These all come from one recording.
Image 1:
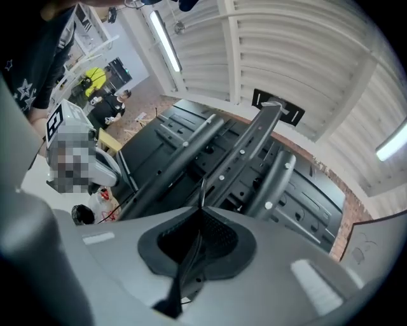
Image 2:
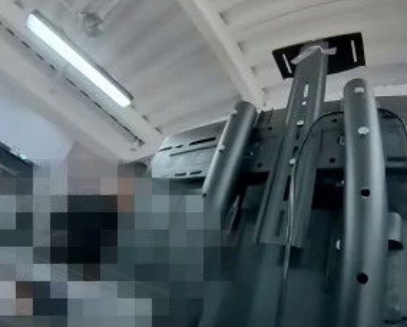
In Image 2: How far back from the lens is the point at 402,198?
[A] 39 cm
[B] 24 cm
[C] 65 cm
[B]
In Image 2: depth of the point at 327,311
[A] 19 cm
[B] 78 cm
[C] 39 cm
[A]
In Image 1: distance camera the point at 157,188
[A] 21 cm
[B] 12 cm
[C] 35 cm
[A]
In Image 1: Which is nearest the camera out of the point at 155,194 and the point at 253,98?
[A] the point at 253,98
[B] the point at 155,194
[B]
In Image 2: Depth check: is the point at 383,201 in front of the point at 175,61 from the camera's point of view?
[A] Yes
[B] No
[A]
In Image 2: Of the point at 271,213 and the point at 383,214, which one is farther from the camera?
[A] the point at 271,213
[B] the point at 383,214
[A]
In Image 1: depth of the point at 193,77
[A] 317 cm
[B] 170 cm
[B]
